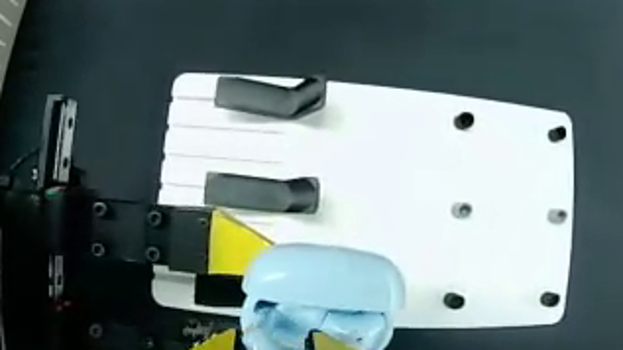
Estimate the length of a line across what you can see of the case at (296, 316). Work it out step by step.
Physical span ≈ 4.2 cm
Opposite edges: (240, 316), (396, 316)
Apparent span = 396 - 240 = 156 px
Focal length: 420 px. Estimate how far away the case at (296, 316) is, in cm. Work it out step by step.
Distance = focal length · physical span / apparent span = 420 · 4.2 / 156 = 11.3 cm
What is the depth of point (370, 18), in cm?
28.5
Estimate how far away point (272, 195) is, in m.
0.24
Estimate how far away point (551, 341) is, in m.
0.25
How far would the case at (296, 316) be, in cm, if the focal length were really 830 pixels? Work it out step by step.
Distance = focal length · physical span / apparent span = 830 · 4.2 / 156 = 22.3 cm
